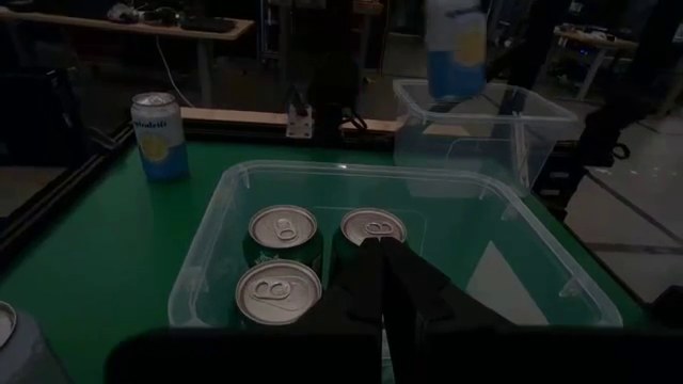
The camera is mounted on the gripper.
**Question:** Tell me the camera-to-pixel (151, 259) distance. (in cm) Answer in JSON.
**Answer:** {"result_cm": 39.8}

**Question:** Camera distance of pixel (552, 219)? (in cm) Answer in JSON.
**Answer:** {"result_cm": 55.4}

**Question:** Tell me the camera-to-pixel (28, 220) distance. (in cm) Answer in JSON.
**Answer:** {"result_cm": 41.7}

